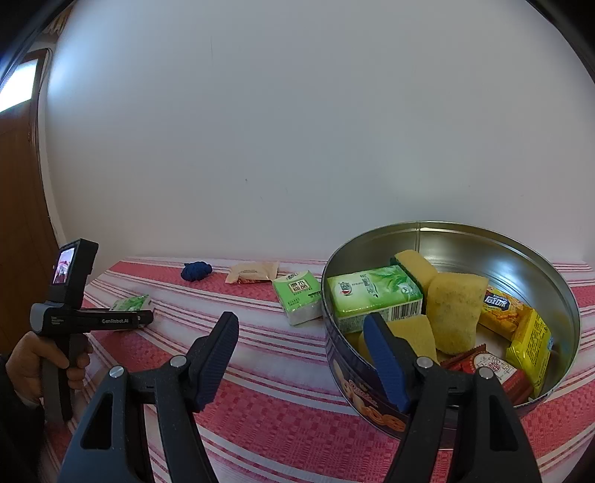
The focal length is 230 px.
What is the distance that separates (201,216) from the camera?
0.43 meters

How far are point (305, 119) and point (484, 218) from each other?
1.010ft

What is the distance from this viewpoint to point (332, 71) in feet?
0.78

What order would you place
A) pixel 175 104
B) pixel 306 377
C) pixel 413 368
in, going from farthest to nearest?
1. pixel 175 104
2. pixel 306 377
3. pixel 413 368

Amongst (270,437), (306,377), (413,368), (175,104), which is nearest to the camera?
(413,368)

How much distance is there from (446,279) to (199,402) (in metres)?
0.18

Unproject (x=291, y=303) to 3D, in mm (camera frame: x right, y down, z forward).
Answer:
(-8, 47, 238)

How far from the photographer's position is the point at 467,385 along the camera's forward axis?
0.06 m

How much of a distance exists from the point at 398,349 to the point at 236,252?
0.39 m

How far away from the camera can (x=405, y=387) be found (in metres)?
0.07

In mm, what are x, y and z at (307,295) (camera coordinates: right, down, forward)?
(9, 40, 247)

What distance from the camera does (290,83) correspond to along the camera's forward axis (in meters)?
0.26

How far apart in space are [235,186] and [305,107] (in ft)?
0.58

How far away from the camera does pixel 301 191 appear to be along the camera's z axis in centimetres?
34.5

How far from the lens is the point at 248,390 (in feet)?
0.56

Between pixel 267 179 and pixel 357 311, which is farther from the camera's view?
pixel 267 179

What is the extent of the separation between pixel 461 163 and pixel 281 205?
288mm

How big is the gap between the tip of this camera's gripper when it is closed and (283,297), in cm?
11.8

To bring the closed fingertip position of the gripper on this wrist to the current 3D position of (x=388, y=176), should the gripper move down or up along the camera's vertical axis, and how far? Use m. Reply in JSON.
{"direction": "up", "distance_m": 0.151}

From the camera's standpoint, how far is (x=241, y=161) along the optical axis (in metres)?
0.35

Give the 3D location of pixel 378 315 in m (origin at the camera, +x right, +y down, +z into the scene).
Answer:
(0.040, 0.029, 0.111)

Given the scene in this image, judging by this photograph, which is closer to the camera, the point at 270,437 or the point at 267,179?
the point at 270,437

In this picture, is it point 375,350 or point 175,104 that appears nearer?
point 375,350

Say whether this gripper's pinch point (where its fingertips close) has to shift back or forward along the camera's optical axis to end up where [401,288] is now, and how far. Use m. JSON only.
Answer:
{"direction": "forward", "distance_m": 0.041}

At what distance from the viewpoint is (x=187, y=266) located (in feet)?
1.18

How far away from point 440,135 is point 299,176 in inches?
8.64

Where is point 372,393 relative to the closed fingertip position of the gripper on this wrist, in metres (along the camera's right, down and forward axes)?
(0.040, 0.039, -0.021)
